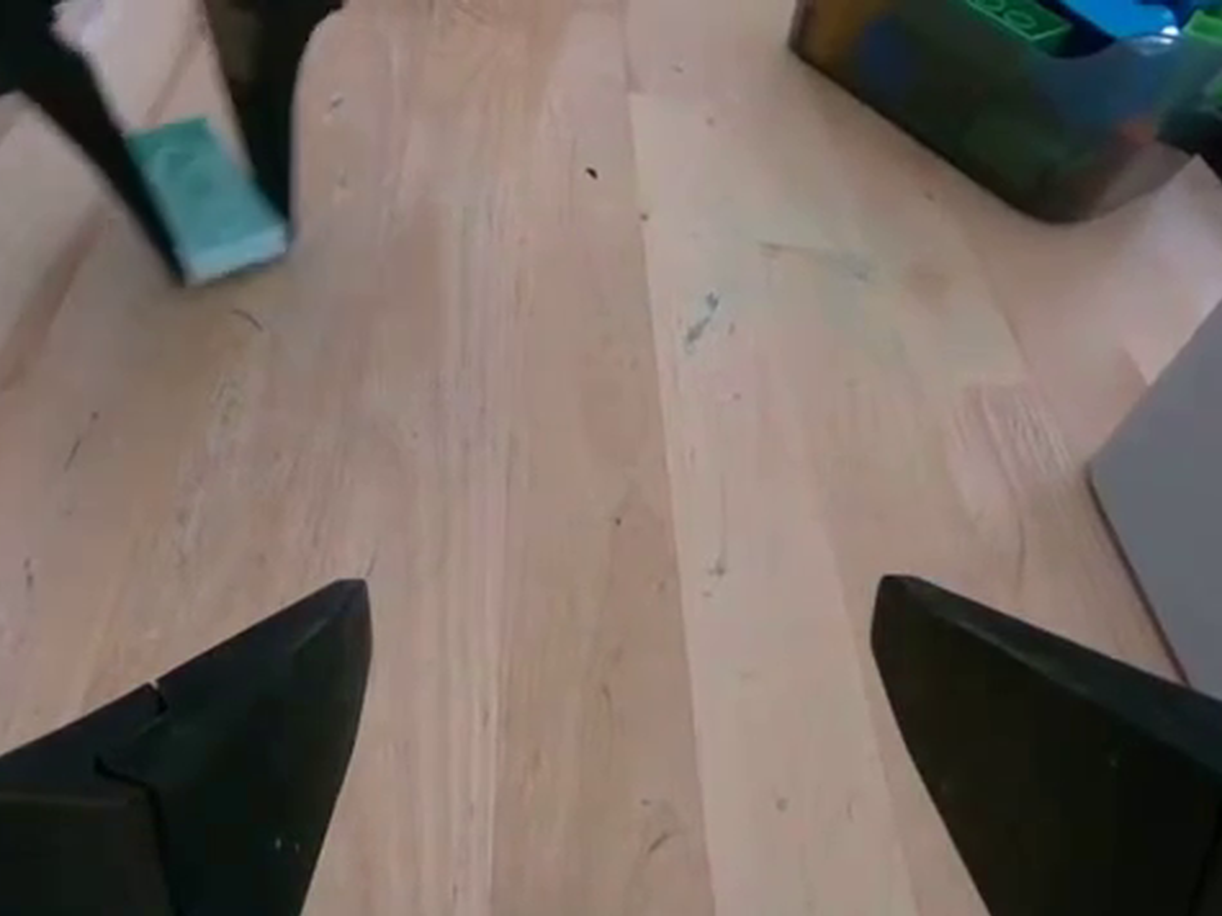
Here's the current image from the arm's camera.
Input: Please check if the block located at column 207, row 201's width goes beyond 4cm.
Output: No
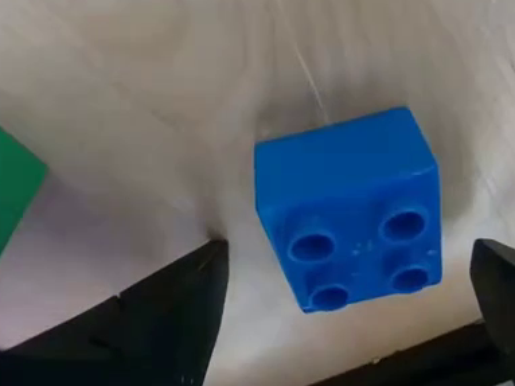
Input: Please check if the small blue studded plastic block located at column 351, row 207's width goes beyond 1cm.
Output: Yes
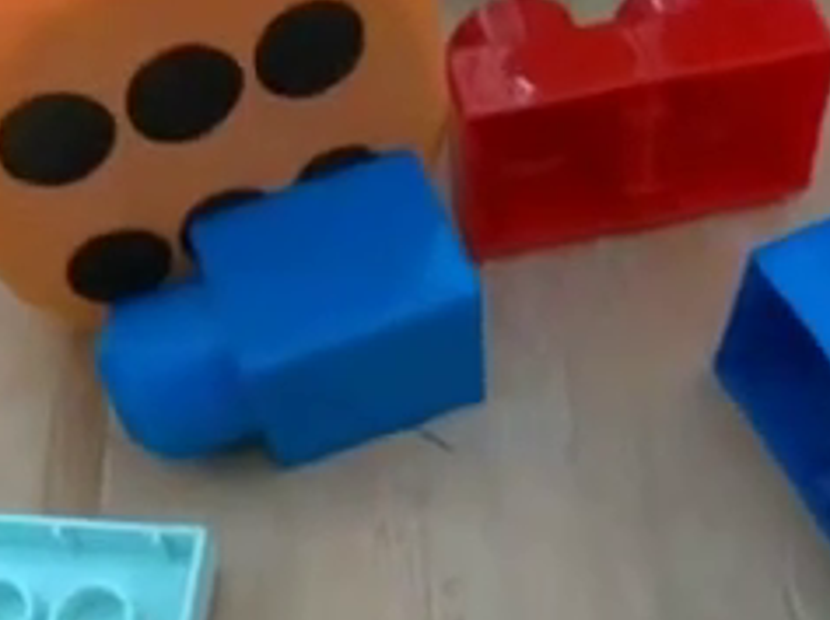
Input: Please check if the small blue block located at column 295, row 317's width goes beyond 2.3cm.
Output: Yes
